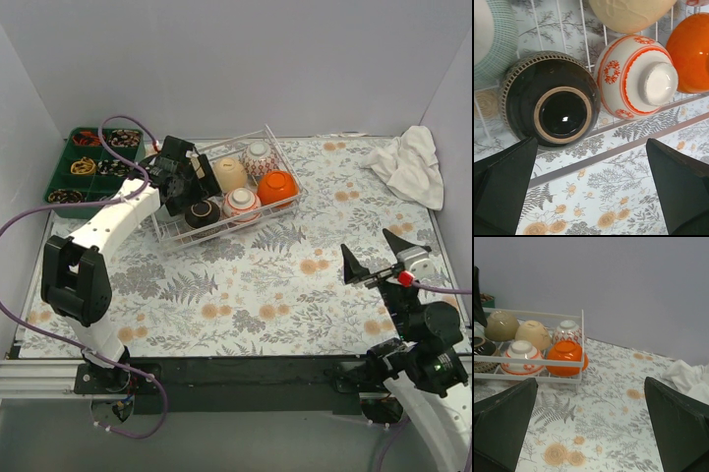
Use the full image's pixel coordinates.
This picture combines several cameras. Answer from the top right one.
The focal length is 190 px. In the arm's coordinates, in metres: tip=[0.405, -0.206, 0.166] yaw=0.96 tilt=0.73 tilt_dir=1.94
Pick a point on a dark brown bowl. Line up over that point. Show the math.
Dark brown bowl: at (550, 100)
Going straight down, the gripper lands at: (575, 128)
Gap right in the image ~ -0.021 m
Gap up in the image ~ 0.028 m
Image right, in the arm's axes = (cos(yaw), sin(yaw)) = (cos(0.96), sin(0.96)) = (0.574, 0.819)
Image up, in the arm's axes = (-sin(yaw), cos(yaw)) = (-0.819, 0.574)
Move = gap right * image right + gap up * image up = -0.021 * (0.574, 0.819) + 0.028 * (-0.819, 0.574) = (-0.035, -0.001) m
Goal = tip + move = (0.405, -0.206) + (-0.035, -0.001) = (0.370, -0.207) m
Distance to move = sqrt((-0.035)**2 + (-0.001)**2) = 0.035 m
Already lined up (within 0.02 m)? 0.035 >= 0.02, so no
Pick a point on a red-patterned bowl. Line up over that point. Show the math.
Red-patterned bowl: at (633, 76)
Going straight down, the gripper lands at: (575, 128)
Gap right in the image ~ 0.073 m
Gap up in the image ~ 0.044 m
Image right, in the arm's axes = (cos(yaw), sin(yaw)) = (cos(0.96), sin(0.96)) = (0.574, 0.819)
Image up, in the arm's axes = (-sin(yaw), cos(yaw)) = (-0.819, 0.574)
Move = gap right * image right + gap up * image up = 0.073 * (0.574, 0.819) + 0.044 * (-0.819, 0.574) = (0.006, 0.085) m
Goal = tip + move = (0.405, -0.206) + (0.006, 0.085) = (0.411, -0.121) m
Distance to move = sqrt(0.006**2 + 0.085**2) = 0.085 m
Already lined up (within 0.02 m)? 0.085 >= 0.02, so no
